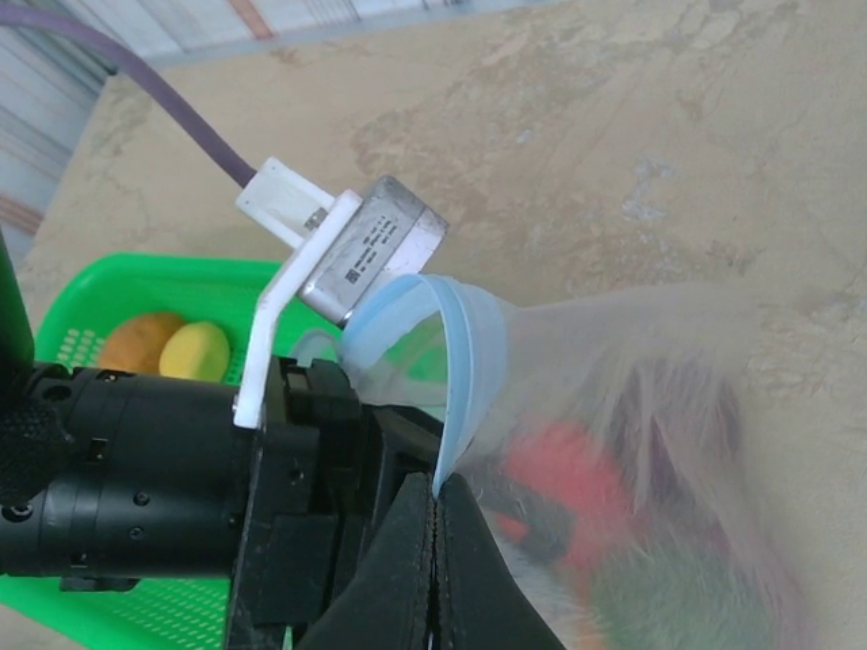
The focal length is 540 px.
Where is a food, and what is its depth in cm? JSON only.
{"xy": [133, 345], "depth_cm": 45.6}
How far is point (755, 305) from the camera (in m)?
0.351
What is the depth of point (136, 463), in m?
0.134
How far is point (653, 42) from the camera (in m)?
0.452
